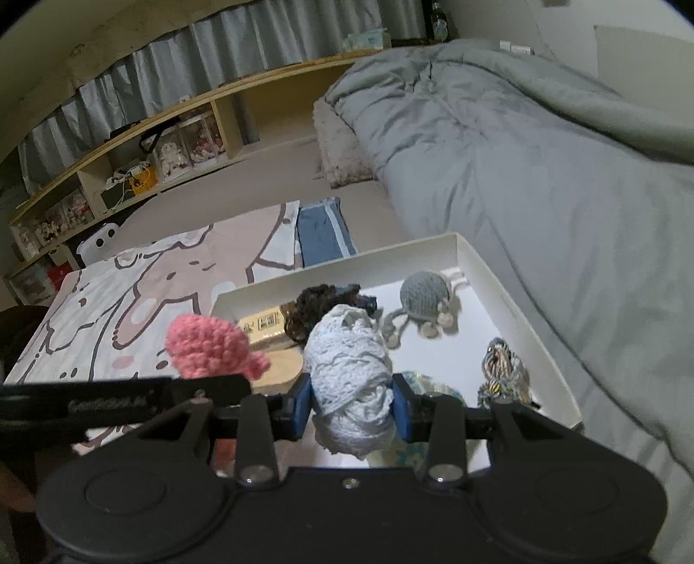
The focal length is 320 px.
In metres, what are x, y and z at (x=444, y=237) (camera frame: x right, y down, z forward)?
(0.110, -0.079, 0.378)

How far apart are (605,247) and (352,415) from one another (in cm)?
23.6

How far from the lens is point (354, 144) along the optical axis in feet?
2.425

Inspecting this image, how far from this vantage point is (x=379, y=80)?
0.653 m

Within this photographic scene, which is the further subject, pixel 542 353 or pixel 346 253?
pixel 346 253

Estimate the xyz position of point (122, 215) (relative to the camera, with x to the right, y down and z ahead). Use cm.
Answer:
(-100.6, -37.6, 110.7)

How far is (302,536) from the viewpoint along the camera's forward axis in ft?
0.134

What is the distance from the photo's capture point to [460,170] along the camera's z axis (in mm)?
426

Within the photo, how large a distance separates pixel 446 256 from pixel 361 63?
0.622 meters

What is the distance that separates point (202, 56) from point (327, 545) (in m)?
1.589

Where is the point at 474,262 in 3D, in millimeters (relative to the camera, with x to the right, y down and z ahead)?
(135, -44, 343)

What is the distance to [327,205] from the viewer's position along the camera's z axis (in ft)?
2.027

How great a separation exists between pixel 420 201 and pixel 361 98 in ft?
1.306

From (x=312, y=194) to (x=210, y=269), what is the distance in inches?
13.30

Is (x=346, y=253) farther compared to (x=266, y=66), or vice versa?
(x=266, y=66)

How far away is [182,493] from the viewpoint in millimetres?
45

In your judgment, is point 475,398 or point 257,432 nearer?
point 257,432

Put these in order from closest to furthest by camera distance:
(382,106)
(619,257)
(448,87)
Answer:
(619,257) → (448,87) → (382,106)

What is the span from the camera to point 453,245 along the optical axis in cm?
38.4

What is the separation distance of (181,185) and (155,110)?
485 mm

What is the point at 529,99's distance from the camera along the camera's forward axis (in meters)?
0.503

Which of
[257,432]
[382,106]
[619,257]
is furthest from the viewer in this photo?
[382,106]

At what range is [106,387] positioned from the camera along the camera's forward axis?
3.62 inches
